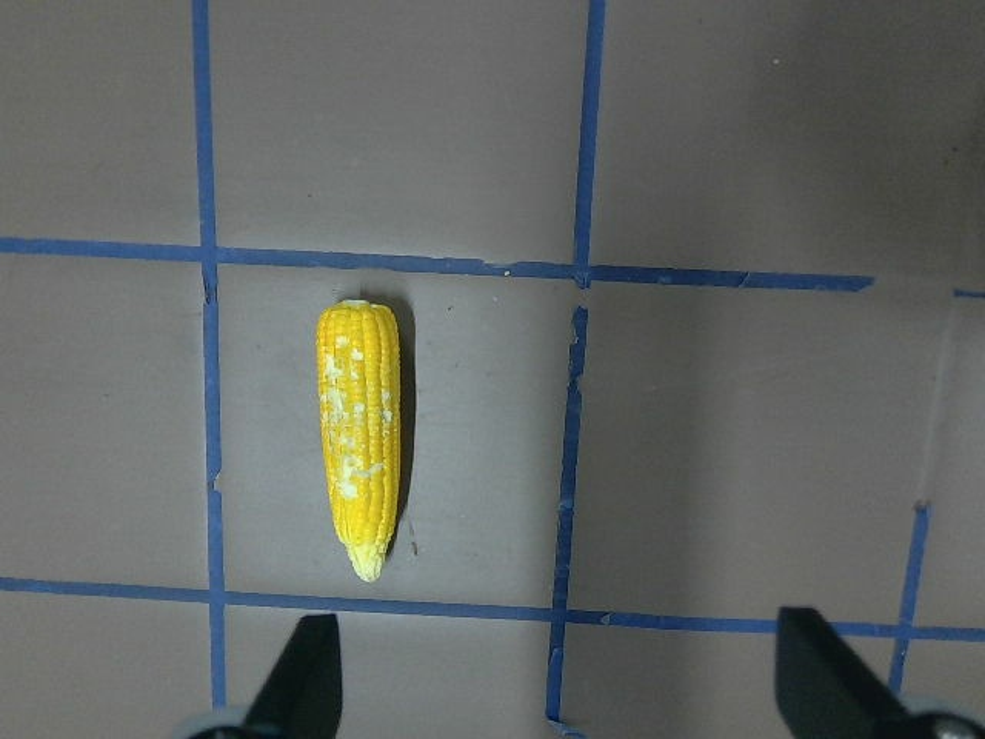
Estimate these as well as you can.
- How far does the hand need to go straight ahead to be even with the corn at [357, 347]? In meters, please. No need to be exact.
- 0.26 m.
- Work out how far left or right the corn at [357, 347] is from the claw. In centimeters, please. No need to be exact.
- Best guess: 10 cm left.
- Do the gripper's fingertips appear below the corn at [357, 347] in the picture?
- Yes.
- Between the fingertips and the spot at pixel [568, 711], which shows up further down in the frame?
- The spot at pixel [568, 711] is further down in the frame.
